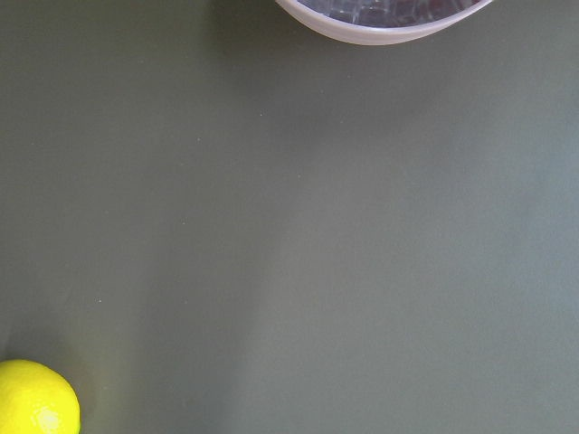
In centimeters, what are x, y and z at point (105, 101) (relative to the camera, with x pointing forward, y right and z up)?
(34.0, -15.1, 9.3)

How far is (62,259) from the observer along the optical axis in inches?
13.64

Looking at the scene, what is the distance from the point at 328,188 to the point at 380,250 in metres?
0.07

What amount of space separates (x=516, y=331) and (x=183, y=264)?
27.5 centimetres

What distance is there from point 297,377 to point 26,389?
0.666ft

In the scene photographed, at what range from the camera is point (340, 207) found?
33.7cm

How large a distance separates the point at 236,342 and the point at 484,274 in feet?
0.68

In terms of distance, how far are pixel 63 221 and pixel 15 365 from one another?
116 mm

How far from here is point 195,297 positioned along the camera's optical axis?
344 millimetres

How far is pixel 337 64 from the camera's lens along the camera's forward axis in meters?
0.33

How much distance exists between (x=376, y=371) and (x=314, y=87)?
0.23 meters

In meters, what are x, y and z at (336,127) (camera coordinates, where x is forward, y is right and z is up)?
(0.335, 0.036, 0.071)

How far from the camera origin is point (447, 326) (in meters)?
0.34

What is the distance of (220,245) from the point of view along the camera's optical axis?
0.34 metres

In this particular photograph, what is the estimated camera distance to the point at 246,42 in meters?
0.34

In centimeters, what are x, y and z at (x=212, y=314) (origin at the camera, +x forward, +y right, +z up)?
(34.4, -6.4, -8.1)

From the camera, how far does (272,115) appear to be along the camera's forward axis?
33.6 cm

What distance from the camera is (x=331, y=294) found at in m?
0.34
